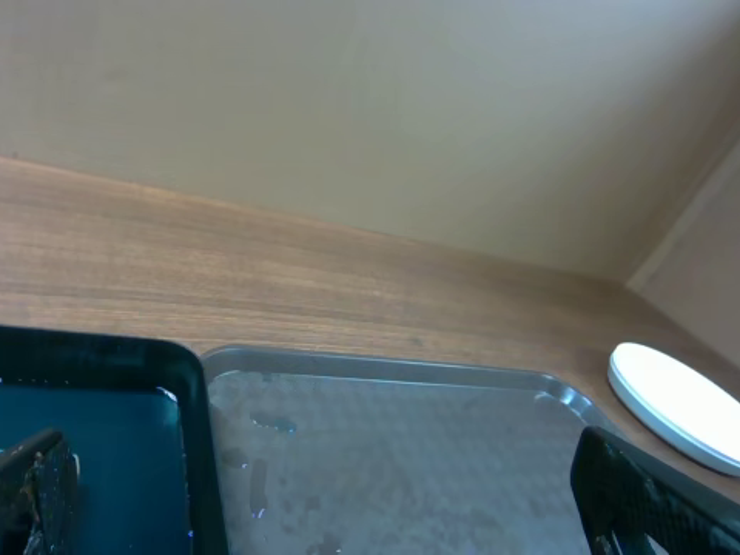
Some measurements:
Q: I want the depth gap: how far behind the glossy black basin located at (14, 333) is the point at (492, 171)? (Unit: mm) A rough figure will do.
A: The offset in depth of the point at (492, 171) relative to the glossy black basin located at (14, 333) is 502 millimetres.
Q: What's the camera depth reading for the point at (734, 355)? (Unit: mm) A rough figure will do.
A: The distance between the lens and the point at (734, 355) is 895 millimetres.
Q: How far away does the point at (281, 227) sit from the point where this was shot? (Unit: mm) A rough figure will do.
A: The camera is separated from the point at (281, 227) by 611 millimetres.
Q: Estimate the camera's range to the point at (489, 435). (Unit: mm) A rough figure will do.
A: Judging by eye, the point at (489, 435) is 424 millimetres from the camera.
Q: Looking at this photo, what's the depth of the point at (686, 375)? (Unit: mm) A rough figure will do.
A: The range from the camera to the point at (686, 375) is 659 millimetres.
